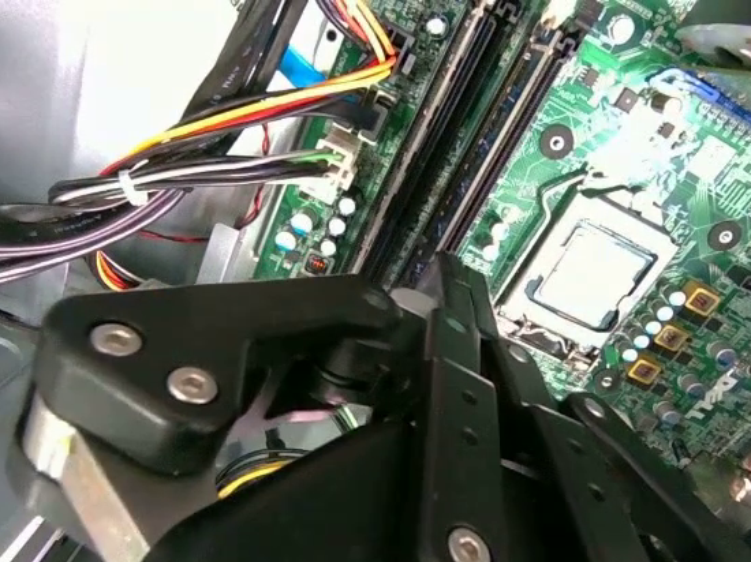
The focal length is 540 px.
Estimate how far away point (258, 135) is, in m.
0.203
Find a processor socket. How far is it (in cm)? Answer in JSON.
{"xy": [593, 266], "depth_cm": 20.5}
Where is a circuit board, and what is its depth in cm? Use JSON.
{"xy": [738, 205], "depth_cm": 19.6}
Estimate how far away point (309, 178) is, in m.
0.166
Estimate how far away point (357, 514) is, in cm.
7.1
